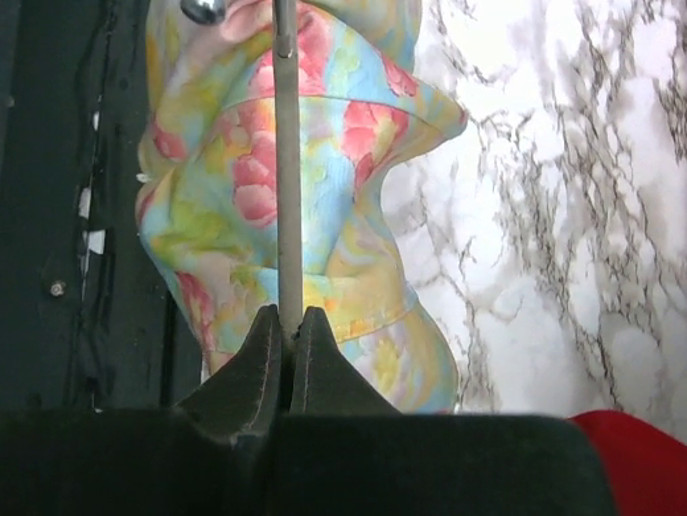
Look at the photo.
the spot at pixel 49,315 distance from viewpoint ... 0.35 m
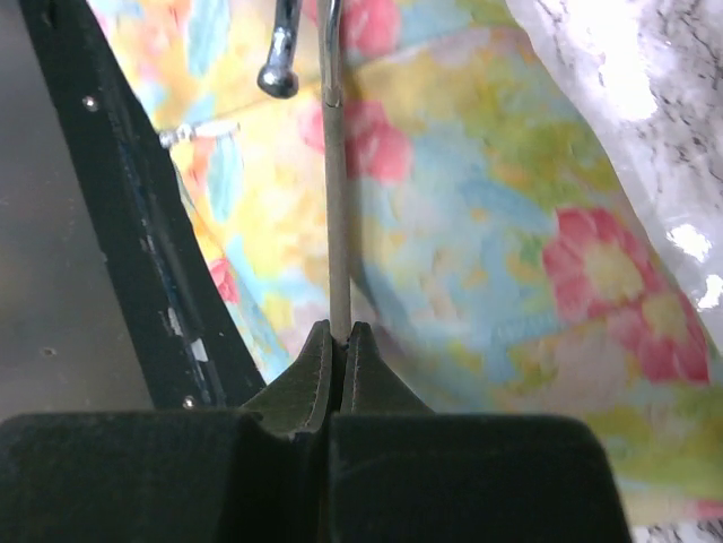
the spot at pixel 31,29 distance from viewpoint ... 0.36 m
